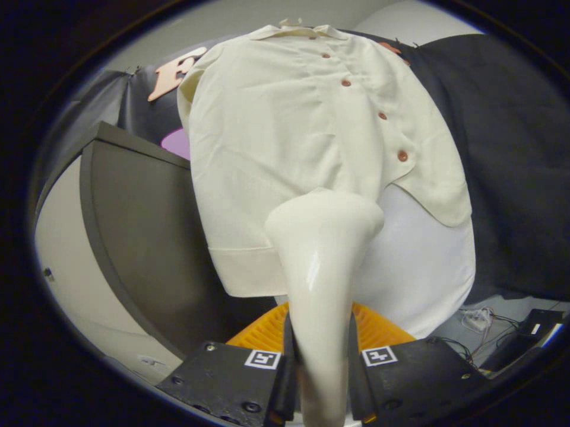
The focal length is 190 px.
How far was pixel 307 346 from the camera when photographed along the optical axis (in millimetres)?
89

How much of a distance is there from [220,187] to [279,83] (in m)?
0.183

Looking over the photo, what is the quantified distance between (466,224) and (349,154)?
0.794ft

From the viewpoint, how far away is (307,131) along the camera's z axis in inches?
8.35

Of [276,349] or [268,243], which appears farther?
[268,243]

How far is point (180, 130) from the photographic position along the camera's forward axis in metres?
0.530

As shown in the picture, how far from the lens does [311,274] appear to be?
0.112 meters

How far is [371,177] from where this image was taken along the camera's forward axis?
20.7 centimetres

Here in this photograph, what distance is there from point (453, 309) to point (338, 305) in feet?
0.930

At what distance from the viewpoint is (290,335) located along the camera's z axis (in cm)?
9.0

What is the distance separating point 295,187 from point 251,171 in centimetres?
5.2

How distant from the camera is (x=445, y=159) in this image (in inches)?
8.54

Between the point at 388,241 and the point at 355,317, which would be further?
the point at 388,241

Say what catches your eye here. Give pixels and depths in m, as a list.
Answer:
- glossy cream-white plastic garment steamer (322, 260): 0.114 m
- white rounded panel (418, 267): 0.202 m

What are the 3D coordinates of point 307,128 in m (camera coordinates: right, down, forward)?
(0.022, -0.117, 0.212)

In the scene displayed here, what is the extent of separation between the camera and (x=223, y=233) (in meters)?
0.197

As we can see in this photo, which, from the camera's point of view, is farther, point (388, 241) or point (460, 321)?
point (460, 321)

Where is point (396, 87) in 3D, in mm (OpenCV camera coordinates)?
(177, -262, 229)
